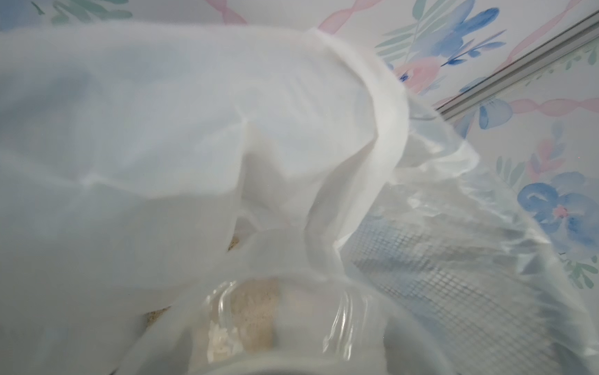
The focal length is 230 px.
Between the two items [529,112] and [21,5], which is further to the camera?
[529,112]

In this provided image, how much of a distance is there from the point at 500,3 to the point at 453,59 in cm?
9.6

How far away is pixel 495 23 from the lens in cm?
36.2

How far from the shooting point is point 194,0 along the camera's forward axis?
204 mm

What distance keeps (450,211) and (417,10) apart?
0.942ft

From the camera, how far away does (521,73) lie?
0.49m

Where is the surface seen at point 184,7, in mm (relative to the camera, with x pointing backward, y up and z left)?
(-206, 150, 103)

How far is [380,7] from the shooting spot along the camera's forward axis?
273mm

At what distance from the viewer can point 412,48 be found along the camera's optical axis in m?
0.36

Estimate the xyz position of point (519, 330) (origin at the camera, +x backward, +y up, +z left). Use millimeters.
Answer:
(-109, -60, -99)

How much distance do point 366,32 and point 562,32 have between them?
400 millimetres

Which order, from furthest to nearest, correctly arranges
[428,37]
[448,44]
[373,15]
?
1. [448,44]
2. [428,37]
3. [373,15]

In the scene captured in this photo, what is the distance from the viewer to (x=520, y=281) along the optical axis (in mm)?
107

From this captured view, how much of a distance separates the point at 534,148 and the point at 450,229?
22.39 inches

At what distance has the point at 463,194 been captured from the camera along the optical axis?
0.10 metres

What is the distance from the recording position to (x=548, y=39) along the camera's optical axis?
44.7 cm

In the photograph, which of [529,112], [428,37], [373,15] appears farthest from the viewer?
[529,112]

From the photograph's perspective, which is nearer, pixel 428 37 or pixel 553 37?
pixel 428 37

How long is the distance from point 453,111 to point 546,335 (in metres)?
0.61

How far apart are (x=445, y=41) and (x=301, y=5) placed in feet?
0.82

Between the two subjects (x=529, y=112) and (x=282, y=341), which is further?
(x=529, y=112)

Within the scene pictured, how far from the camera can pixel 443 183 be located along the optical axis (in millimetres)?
104

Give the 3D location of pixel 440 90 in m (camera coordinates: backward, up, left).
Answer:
(-0.520, 0.192, -0.297)
